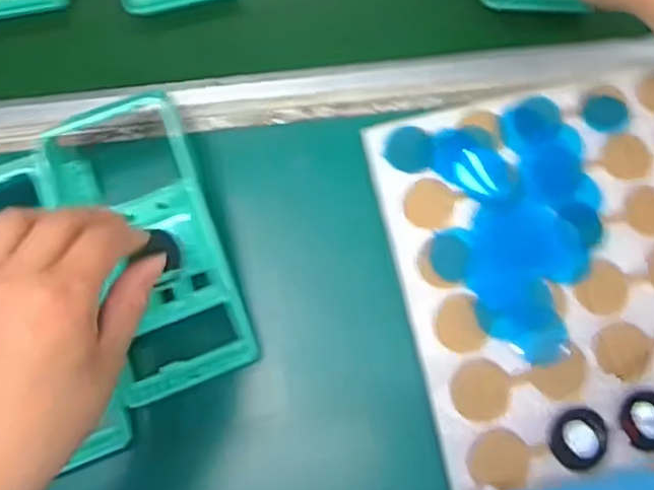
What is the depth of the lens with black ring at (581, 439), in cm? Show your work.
Endpoints: (578, 407), (578, 472)
Real size ≈ 3.7 cm
Apparent size = 472 − 407 = 65 px
Focal length ≈ 670 px
Distance = focal length × real size ÷ apparent size = 670 × 3.7 ÷ 65 = 38.1 cm
